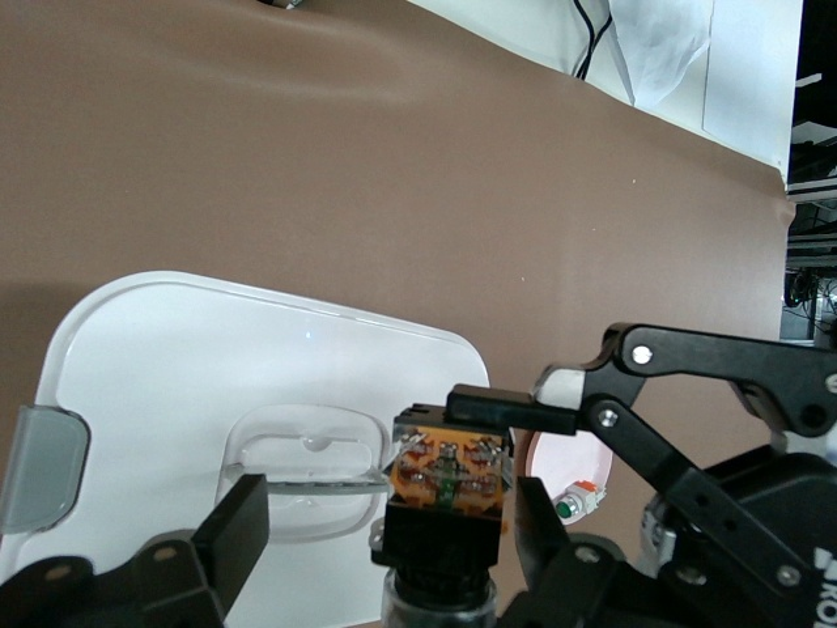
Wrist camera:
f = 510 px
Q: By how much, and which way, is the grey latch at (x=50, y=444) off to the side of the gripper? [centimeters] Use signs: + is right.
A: -18.6
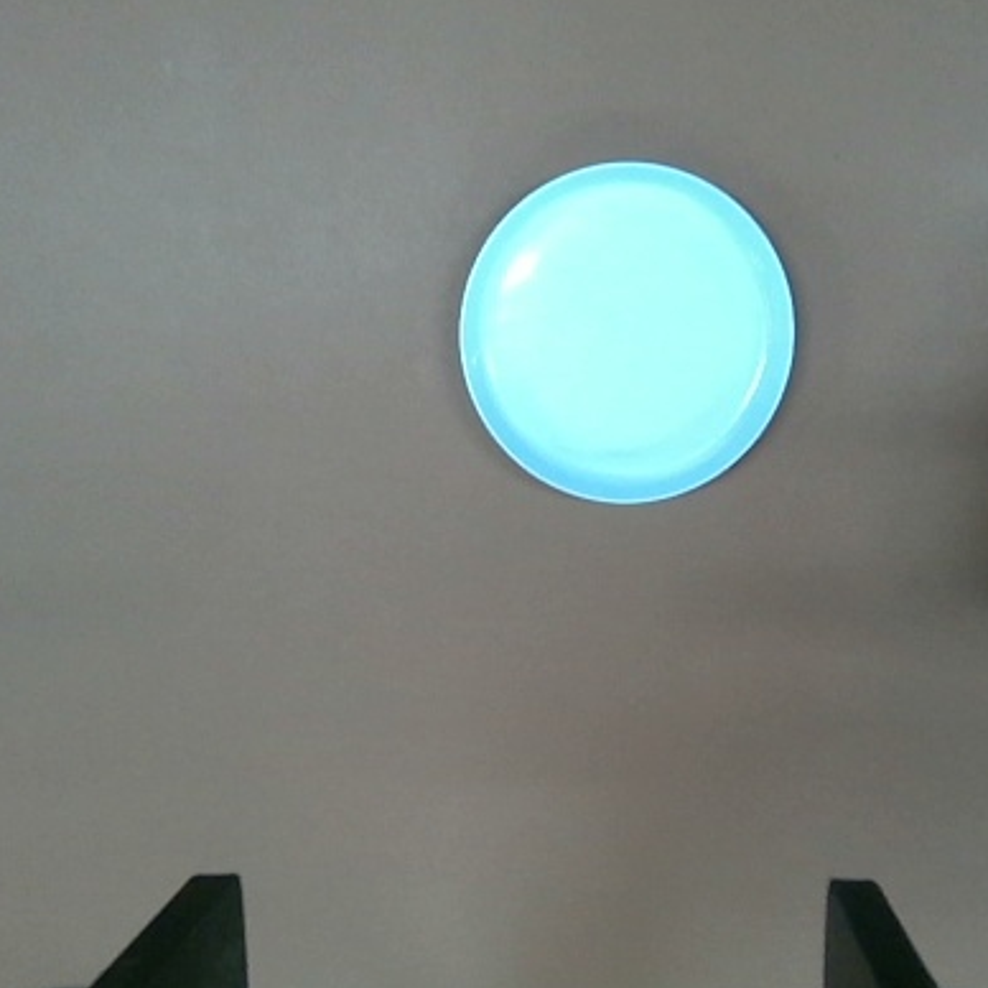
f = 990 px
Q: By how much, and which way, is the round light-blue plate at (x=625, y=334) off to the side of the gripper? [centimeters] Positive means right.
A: 2.6
